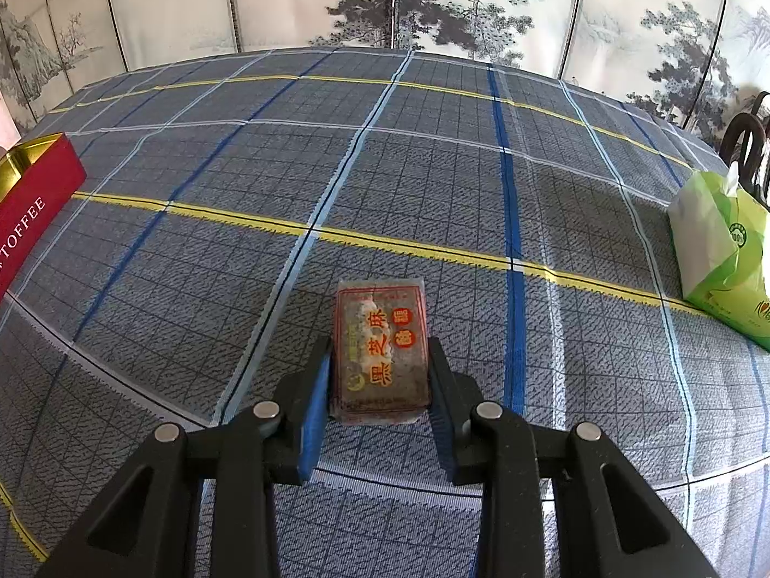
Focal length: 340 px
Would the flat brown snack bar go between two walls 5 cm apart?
yes
